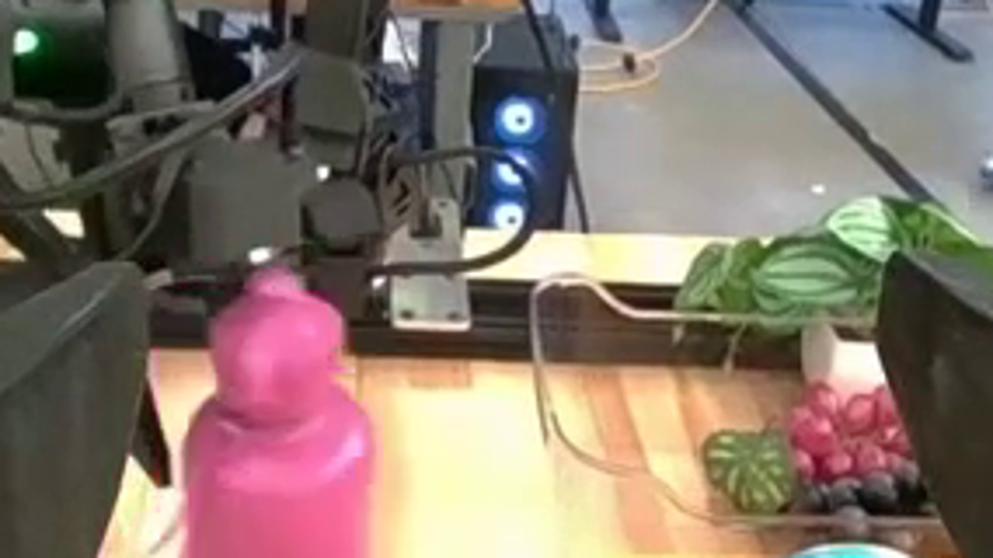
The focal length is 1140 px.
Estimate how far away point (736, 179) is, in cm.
316.2
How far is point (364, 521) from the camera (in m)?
0.438
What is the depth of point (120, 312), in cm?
9.7
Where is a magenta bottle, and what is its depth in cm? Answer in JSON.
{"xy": [280, 448], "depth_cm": 41.4}
